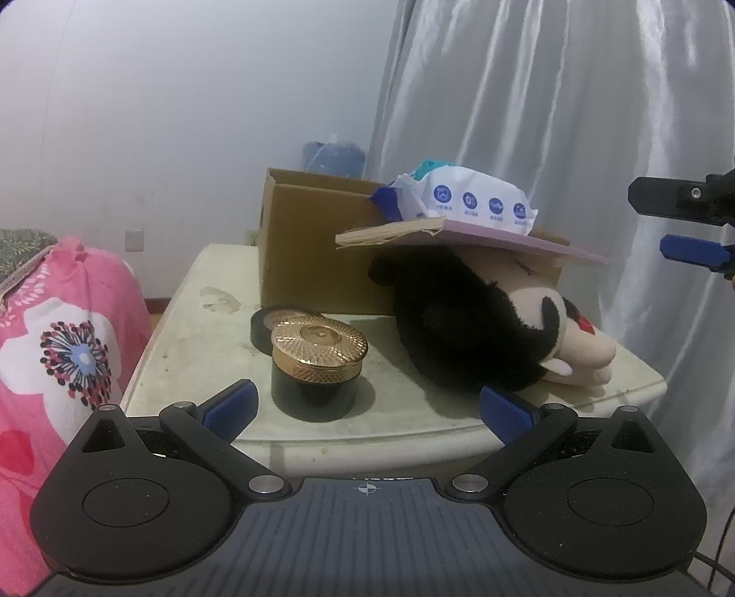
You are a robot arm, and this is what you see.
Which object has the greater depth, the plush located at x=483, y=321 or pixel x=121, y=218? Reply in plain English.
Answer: That would be pixel x=121, y=218.
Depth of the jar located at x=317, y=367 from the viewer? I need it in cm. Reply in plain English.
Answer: 17.2 cm, roughly.
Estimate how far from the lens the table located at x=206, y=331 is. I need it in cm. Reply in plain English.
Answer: Estimated at 25.0 cm.
